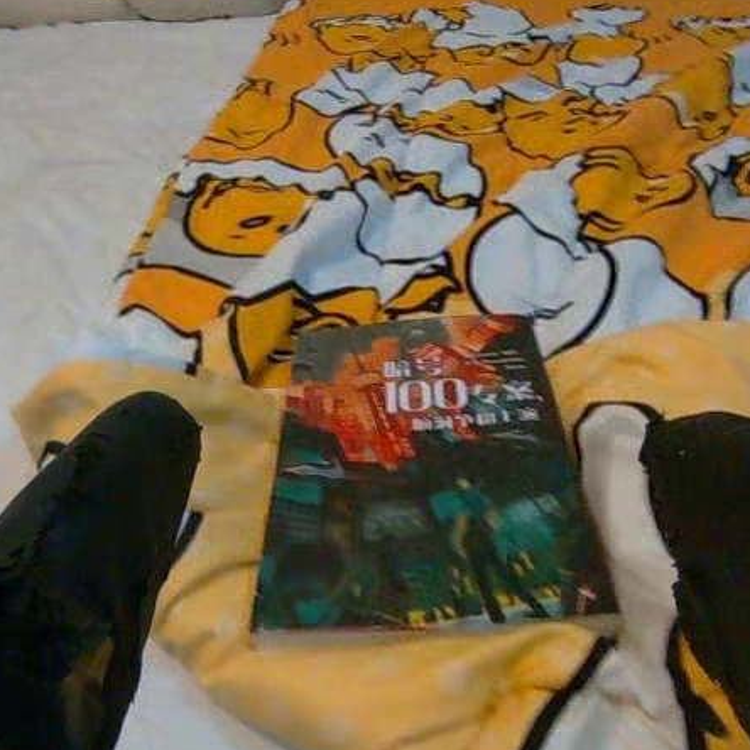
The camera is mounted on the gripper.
To pick up the book, how wide is it across, in centimetres? A rough figure will do.
13

Tell me how far into the scene the book sits, measured from the camera. [centimetres] A rough figure will do.
32

